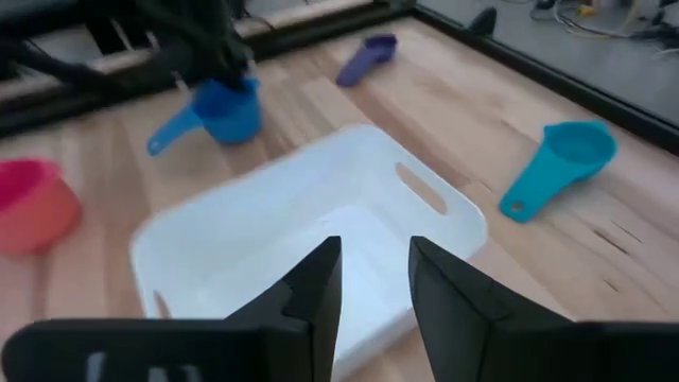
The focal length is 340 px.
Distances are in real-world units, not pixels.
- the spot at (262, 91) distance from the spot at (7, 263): 13.1 inches
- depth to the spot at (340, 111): 17.3 inches
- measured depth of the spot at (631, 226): 11.5 inches
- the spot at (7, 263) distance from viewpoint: 12.3 inches
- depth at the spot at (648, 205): 12.0 inches
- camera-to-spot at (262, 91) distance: 19.1 inches
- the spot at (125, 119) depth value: 18.2 inches
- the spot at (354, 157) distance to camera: 11.3 inches
